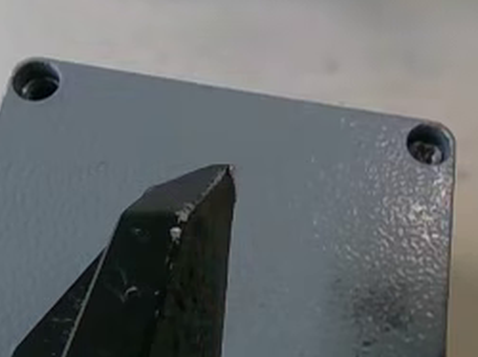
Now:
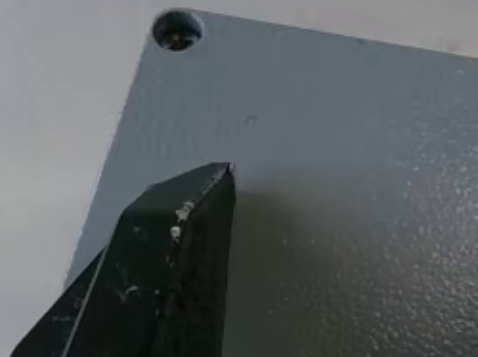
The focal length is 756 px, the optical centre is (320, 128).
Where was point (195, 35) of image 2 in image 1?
[53, 85]
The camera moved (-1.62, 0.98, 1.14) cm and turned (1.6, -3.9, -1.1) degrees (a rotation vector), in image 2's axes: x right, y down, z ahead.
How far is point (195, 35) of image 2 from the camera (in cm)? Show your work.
Same point in image 1: (53, 85)
Lens distortion: small
Corrected for the turn = (53, 85) rotated by (-1.6, 3.9, 1.1) degrees = (111, 102)
Parallax in x = 111 − 195 = -84 px
Pixels from centre = 111 − 320 = -209 px
Depth = (focal length × move right − pixels from centre × move ahead) / parallax = (756 × (-1.62) − (-209) × 1.14) / (-84) = (-1224.72 − (-238.26)) / (-84) = -986.46 / (-84) = 11.7 cm
